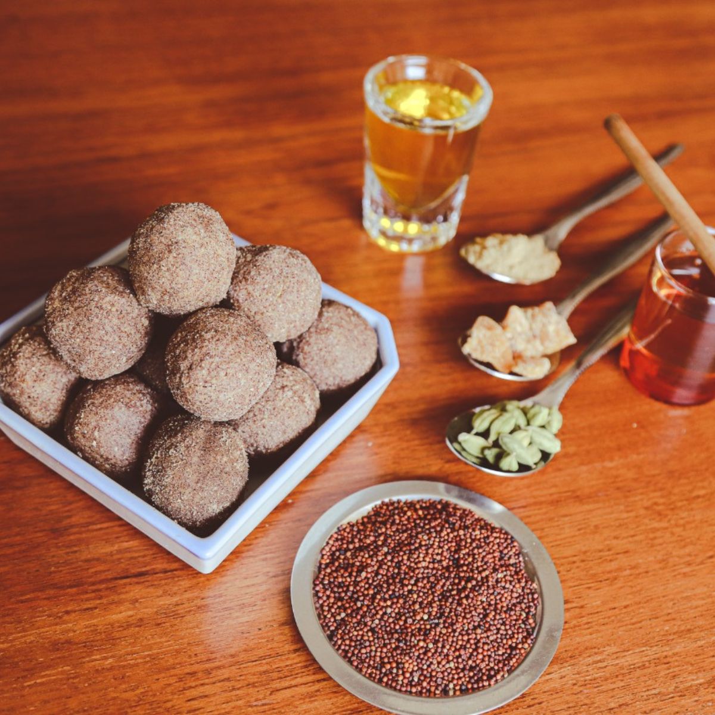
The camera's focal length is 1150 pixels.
need width of the round laddu ball @ column 96, row 322 The estimated width of the round laddu ball @ column 96, row 322 is 3.4 cm.
need width of the clear glass tumbler @ column 419, row 148 The estimated width of the clear glass tumbler @ column 419, row 148 is 4.2 cm.
Tell me which of the round laddu ball @ column 96, row 322 and the clear glass tumbler @ column 419, row 148 is more distant from the lens. Comparing how far the round laddu ball @ column 96, row 322 and the clear glass tumbler @ column 419, row 148 are from the camera, the farther is the clear glass tumbler.
